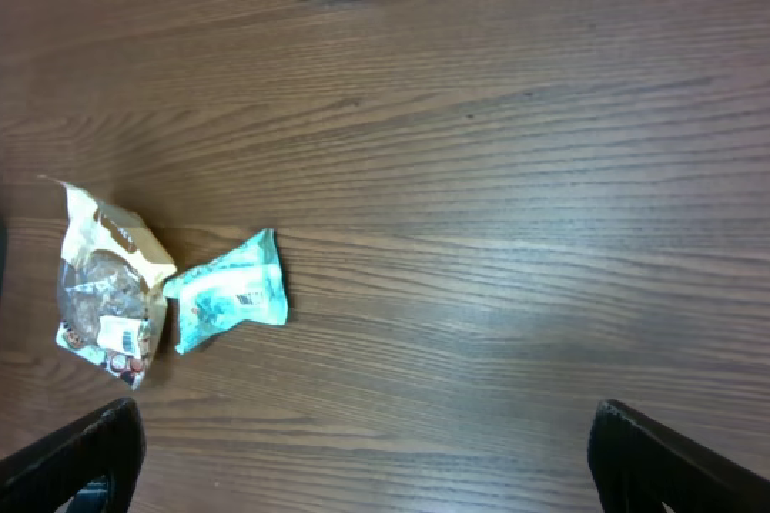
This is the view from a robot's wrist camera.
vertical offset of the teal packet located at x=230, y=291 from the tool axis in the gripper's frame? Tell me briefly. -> Move the gripper 4.9 inches down.
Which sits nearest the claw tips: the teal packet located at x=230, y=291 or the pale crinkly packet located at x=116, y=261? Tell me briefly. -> Closer one's the teal packet.
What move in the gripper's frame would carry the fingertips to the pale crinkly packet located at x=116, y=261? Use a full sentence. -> Shift 9.3 inches to the left, 4.6 inches down and 12.6 inches forward.
